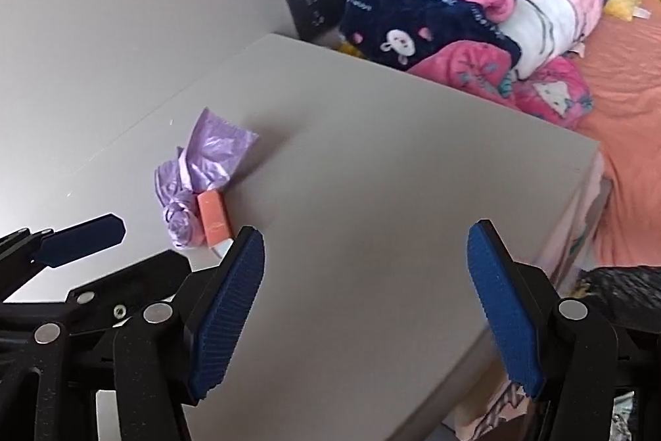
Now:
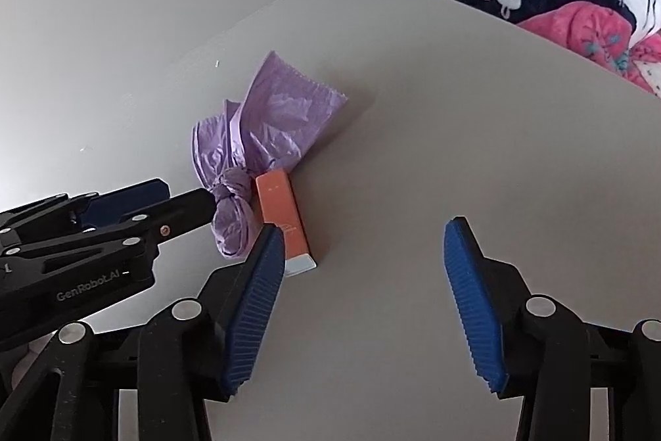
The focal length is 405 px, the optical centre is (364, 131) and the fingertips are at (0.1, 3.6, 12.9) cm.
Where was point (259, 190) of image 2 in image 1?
[201, 205]
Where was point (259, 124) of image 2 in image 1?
[199, 159]
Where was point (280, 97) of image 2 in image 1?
[212, 139]
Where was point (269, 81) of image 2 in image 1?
[204, 128]
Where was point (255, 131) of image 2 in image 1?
[196, 164]
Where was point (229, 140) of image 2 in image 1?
[180, 174]
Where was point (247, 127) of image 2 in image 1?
[190, 162]
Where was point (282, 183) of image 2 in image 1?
[216, 198]
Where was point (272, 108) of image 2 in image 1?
[207, 147]
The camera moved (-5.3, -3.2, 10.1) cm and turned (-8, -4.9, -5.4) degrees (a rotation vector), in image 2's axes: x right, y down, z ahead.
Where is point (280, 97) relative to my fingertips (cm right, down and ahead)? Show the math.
In image 1: (212, 139)
Lens distortion: too large to triangulate
Depth: about 26.6 cm
Right of the camera: about -5.7 cm
Down from the camera: about -2.2 cm
Offset = (right, down, depth) - fingertips = (-5.7, -2.2, 26.6) - (0.1, 3.6, 12.9) = (-5.8, -5.8, 13.7) cm
Is that point where the fingertips would close? no
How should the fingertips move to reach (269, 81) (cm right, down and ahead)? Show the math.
In image 1: (204, 128)
Lens distortion: too large to triangulate
Depth: about 26.7 cm
Right of the camera: about -6.5 cm
Down from the camera: about -3.4 cm
Offset = (right, down, depth) - fingertips = (-6.5, -3.4, 26.7) - (0.1, 3.6, 12.9) = (-6.6, -7.0, 13.8) cm
Is that point where the fingertips would close? no
